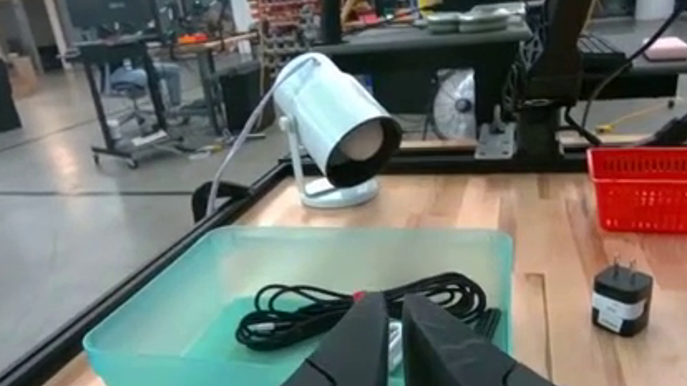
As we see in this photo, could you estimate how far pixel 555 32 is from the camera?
1.991 feet

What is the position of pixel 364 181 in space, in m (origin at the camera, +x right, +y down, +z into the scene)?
(0.028, -0.015, 0.724)

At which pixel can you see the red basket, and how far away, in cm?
[681, 188], 54.5 cm

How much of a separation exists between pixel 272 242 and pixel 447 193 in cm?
30.6

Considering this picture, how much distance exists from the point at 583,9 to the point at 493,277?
0.310m

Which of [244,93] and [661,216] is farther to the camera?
[244,93]

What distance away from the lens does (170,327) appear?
43.9 cm

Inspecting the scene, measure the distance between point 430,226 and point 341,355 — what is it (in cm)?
58.5

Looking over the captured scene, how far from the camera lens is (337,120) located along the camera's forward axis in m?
0.658

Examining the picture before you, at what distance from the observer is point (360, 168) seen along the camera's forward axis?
0.727 meters

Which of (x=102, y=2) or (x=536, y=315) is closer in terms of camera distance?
(x=536, y=315)

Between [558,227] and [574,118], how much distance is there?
0.263m

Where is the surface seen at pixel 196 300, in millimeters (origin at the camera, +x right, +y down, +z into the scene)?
(-132, 97, 478)

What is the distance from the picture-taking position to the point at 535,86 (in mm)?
675

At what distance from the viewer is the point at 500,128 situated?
2.752 feet

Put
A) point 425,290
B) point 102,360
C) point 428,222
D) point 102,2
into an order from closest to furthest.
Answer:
point 102,360
point 425,290
point 428,222
point 102,2

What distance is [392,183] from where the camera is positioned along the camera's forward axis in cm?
81.8

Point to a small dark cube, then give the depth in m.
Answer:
(621,300), 0.401 m

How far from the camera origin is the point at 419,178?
830 mm
